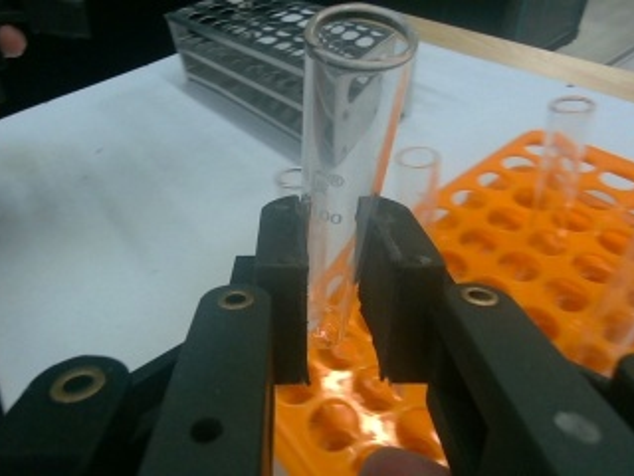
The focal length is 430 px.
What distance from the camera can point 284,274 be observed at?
0.08m

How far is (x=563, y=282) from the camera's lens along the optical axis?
0.19m

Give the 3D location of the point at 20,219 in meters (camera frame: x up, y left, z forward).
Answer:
(0.015, 0.238, 0.335)

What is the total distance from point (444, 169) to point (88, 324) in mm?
271

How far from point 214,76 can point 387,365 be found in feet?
1.33

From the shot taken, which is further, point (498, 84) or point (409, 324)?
point (498, 84)

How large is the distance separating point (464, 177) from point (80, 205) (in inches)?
11.46

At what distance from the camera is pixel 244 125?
0.41 meters

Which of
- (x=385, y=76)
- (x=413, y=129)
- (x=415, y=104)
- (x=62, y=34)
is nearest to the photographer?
(x=385, y=76)

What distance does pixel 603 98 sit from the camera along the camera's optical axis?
38.1 cm

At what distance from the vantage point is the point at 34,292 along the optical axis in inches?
11.01

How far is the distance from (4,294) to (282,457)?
240 mm

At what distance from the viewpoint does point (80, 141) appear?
40.9 cm

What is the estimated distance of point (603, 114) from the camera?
1.194ft

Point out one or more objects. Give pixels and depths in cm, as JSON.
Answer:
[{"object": "tube", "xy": [347, 169], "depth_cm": 7.6}]

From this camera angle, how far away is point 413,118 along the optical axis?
388 mm

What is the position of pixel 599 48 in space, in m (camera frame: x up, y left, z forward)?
(0.839, -1.248, 1.940)

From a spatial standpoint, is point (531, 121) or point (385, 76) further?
point (531, 121)
